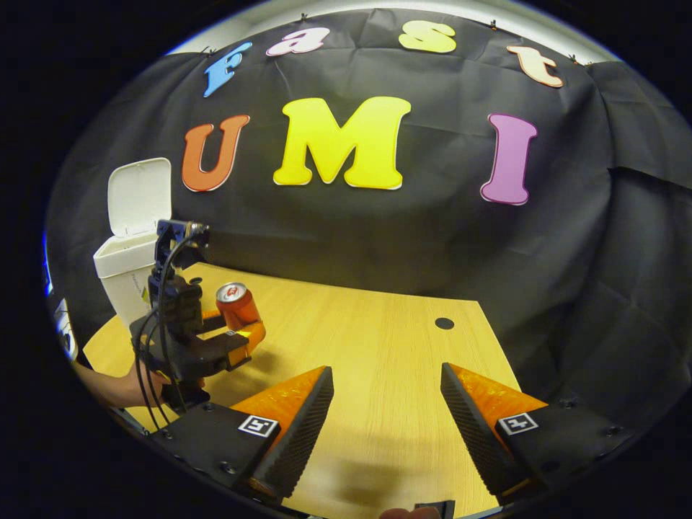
- ok so the wooden table seen at <373, 346> and the spot at <429, 405>, which one is further away from the camera in this shot
= wooden table seen at <373, 346>
- What is the depth separation between the spot at <481, 409> and the spot at <352, 109>, the farther of the two, in inches?
= 16.9
- How far apart are the spot at <276, 264> and the spot at <503, 314> in real space, point to point, in inches?
= 32.0
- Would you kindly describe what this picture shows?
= A fisheye view over a light wooden table shows a gripper's black and orange fingers in front, a second hand-held gripper holding a red can near an open white bin on the left, and colourful letters reading "Fast UMI" on a black cloth behind.
- Please give distance of the spot at <429, 405> from the wooden table seen at <373, 346>. (in inches)
= 8.3
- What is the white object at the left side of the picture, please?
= It is a white bin with its lid open.
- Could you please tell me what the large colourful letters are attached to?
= The letters are on a black cloth hanging behind the table.
